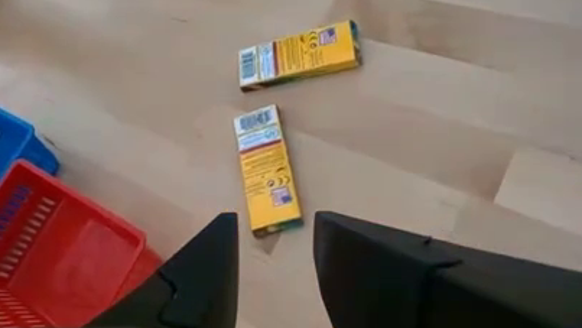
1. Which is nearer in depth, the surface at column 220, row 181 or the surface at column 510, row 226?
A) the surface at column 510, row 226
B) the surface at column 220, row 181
A
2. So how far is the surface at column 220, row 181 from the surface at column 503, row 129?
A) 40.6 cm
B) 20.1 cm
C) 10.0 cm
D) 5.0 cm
B
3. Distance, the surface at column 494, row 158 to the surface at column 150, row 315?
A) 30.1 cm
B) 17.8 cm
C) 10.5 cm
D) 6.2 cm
A
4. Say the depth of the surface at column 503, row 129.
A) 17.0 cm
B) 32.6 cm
B
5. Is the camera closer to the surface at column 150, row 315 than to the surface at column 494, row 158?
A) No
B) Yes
B
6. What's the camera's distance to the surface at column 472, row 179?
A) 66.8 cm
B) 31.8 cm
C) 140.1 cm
B
